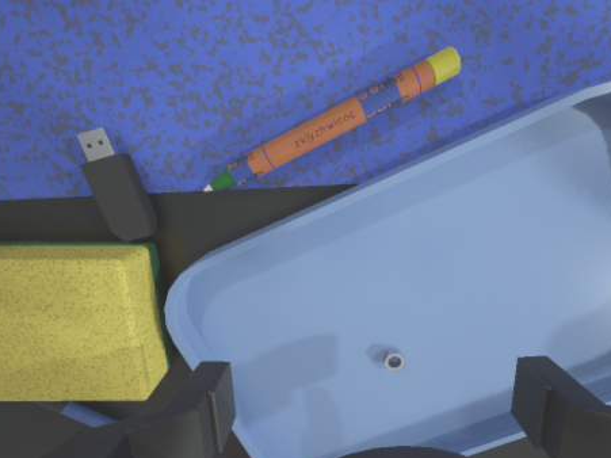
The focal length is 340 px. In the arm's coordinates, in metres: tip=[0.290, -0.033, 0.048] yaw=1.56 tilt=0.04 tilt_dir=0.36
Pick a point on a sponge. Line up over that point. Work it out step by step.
Sponge: pixel (33, 321)
Going straight down, the gripper lands at: (359, 308)
Gap right in the image ≈ -0.139 m
Gap up in the image ≈ 0.010 m, after correcting for the viewing angle (in raw pixels, the point is below the landing spot)
Image right, in the arm's axes = (cos(yaw), sin(yaw)) = (cos(1.56), sin(1.56)) = (0.011, 1.000)
Image up, in the arm's axes = (-sin(yaw), cos(yaw)) = (-1.000, 0.011)
Move = gap right × image right + gap up × image up = -0.139 × (0.011, 1.000) + 0.010 × (-1.000, 0.011) = (-0.012, -0.139) m
Target = tip + move = (0.290, -0.033) + (-0.012, -0.139) = (0.278, -0.172) m
Distance to move = √((-0.012)² + (-0.139)²) = 0.140 m
Already lined up (within 0.02 m)? 0.140 ≥ 0.02, so no
